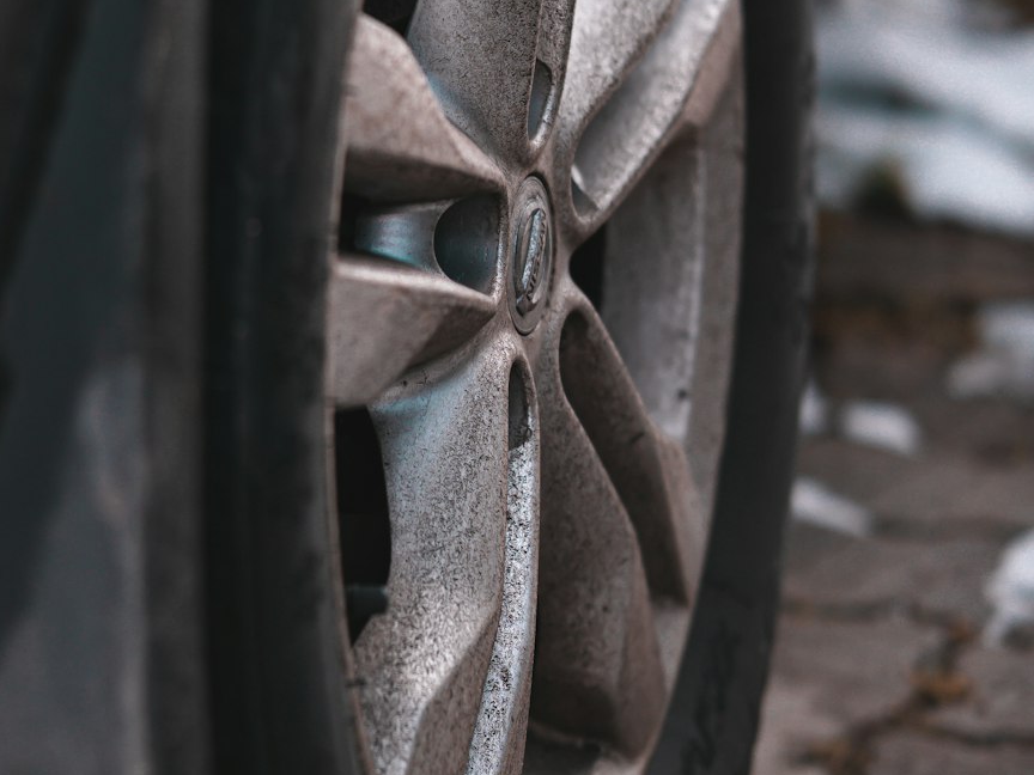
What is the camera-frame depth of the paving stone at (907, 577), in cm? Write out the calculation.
Edge pixels: (787, 562), (985, 582)
Real span parallel to the image plane ≈ 9.1 cm
Span in the image = √((985 − 787)² + (582 − 562)²) = 199 px
Focal length ≈ 5800 px
Depth = focal length × real span ÷ span in the image = 5800 × 9.1 ÷ 199 = 265.2 cm
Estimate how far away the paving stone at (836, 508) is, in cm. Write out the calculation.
Edge pixels: (905, 423), (818, 525)
Real span parallel to the image plane ≈ 6.8 cm
Span in the image = √((905 − 818)² + (525 − 423)²) = 134 px
Depth = focal length × real span ÷ span in the image = 5800 × 6.8 ÷ 134 = 294.3 cm
